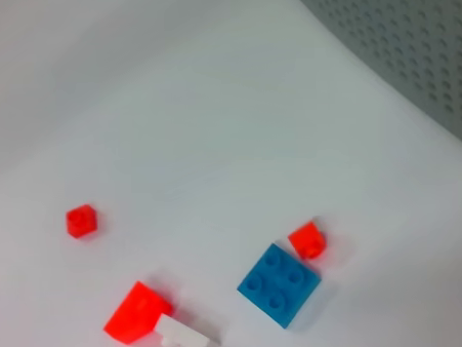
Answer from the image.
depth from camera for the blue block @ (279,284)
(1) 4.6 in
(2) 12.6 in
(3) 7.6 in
(2)
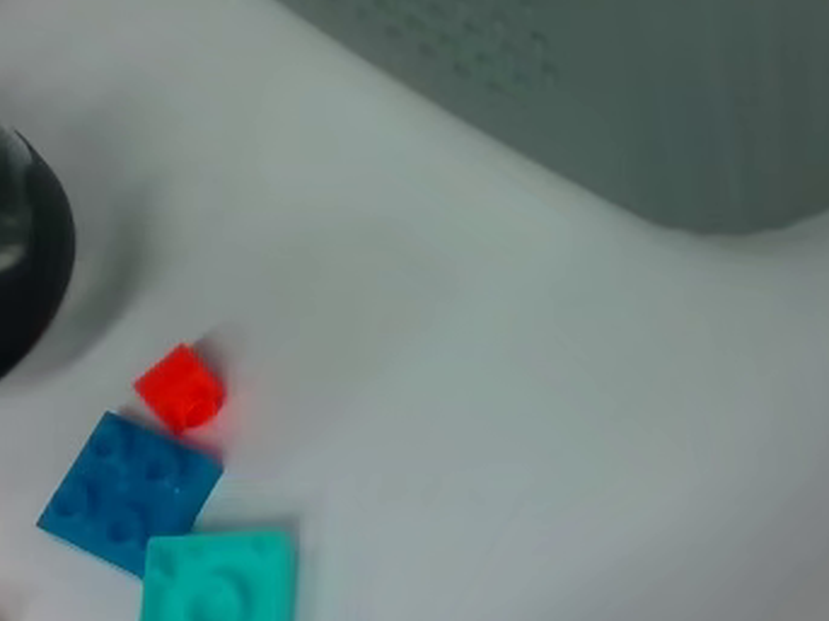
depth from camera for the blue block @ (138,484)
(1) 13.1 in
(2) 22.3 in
(1)
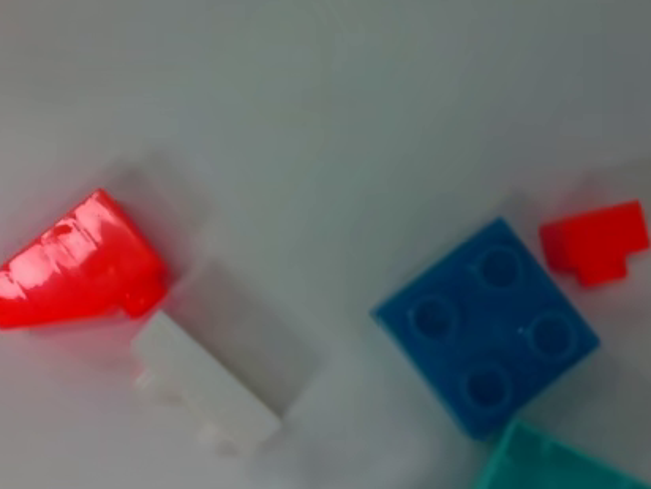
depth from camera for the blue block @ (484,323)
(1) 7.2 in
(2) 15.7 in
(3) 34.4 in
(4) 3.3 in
(1)
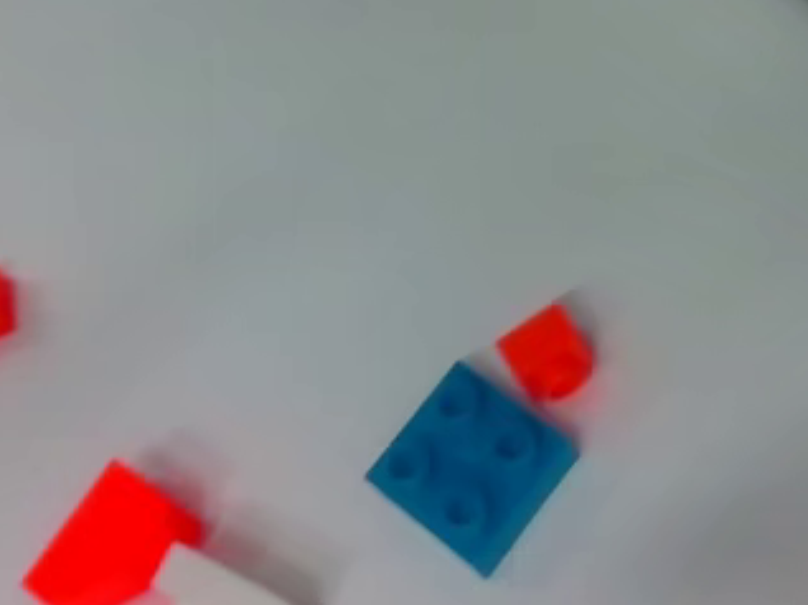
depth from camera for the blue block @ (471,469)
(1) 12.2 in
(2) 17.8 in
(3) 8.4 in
(1)
